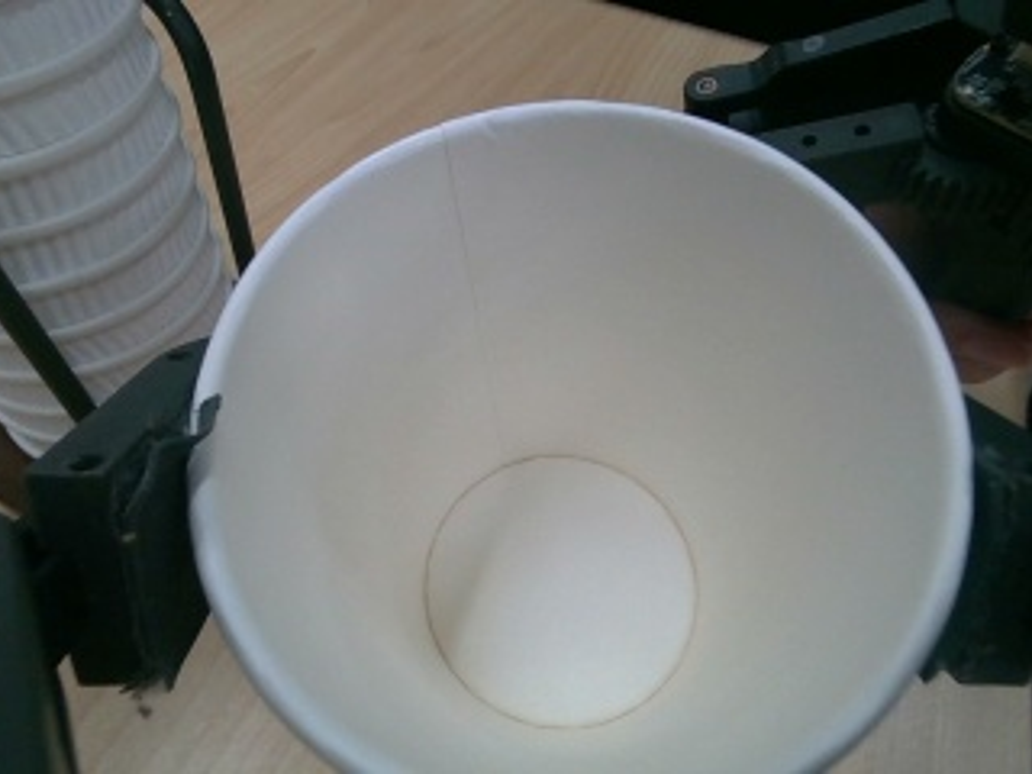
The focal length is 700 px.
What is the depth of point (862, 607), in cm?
7.1
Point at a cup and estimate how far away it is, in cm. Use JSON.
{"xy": [575, 401], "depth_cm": 12.2}
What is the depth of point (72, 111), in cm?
13.8
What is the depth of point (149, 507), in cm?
7.0
